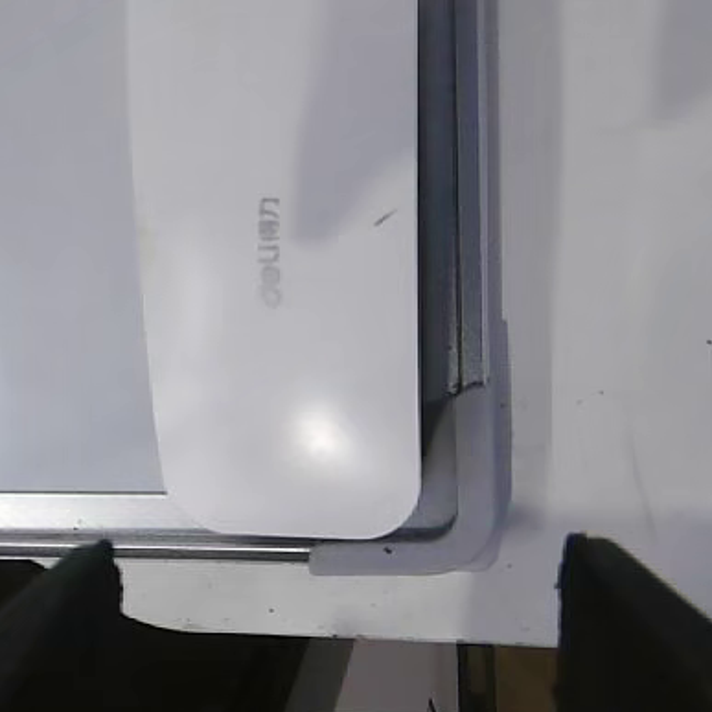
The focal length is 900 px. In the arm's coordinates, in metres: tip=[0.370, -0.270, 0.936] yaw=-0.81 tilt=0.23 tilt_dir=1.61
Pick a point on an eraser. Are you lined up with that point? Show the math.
Eraser: pixel (275, 258)
Where the gripper would land: (391, 427)
Offset right in the image ≈ -0.025 m
Offset up in the image ≈ 0.036 m
Image right, in the arm's axes = (cos(yaw), sin(yaw)) = (cos(-0.81), sin(-0.81)) = (0.689, -0.724)
Image up, in the arm's axes = (-sin(yaw), cos(yaw)) = (0.724, 0.689)
Move = offset right × image right + offset up × image up = -0.025 × (0.689, -0.724) + 0.036 × (0.724, 0.689) = (0.009, 0.043) m
Target = tip + move = (0.370, -0.270) + (0.009, 0.043) = (0.379, -0.227) m
Length of the move = √(0.009² + 0.043²) = 0.044 m
Lined up (within 0.02 m)? 0.044 ≥ 0.02, so no
